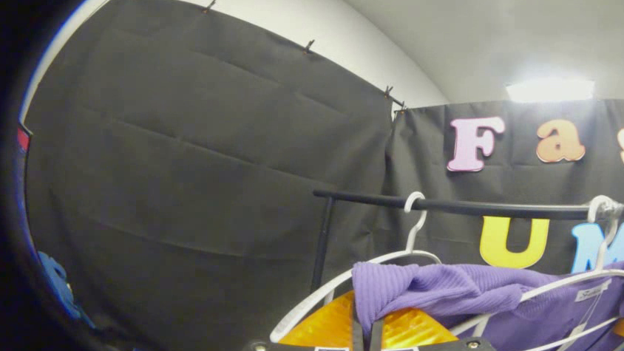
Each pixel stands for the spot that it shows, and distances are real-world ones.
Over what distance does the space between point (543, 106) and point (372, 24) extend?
179.5cm

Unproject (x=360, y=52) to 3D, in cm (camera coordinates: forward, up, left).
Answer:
(156.9, 107.8, -32.8)

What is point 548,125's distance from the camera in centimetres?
65.3

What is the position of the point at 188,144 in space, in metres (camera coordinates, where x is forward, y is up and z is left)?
(0.784, 0.123, 0.462)

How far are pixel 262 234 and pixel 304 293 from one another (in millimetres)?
344

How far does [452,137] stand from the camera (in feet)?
3.380

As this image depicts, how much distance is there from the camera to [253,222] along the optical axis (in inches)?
34.28

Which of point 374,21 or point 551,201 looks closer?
point 551,201

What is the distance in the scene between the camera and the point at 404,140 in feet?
4.007

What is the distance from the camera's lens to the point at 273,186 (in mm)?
938

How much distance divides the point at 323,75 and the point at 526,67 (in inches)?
98.28

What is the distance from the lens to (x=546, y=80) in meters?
1.576

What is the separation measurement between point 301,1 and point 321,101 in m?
1.052

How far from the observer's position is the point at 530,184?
2.182 feet

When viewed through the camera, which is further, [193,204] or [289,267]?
[289,267]

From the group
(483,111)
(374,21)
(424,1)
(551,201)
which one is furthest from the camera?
(374,21)

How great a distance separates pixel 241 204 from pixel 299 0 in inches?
63.54

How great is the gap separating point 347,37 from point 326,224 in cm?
169.6

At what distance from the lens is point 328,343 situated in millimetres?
71

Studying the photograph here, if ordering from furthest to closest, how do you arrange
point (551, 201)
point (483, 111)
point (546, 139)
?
point (483, 111) > point (546, 139) > point (551, 201)

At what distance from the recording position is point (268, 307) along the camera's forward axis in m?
0.814

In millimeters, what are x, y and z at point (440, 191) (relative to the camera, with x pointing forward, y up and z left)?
(965, -90, -583)

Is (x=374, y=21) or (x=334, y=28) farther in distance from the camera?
(x=374, y=21)
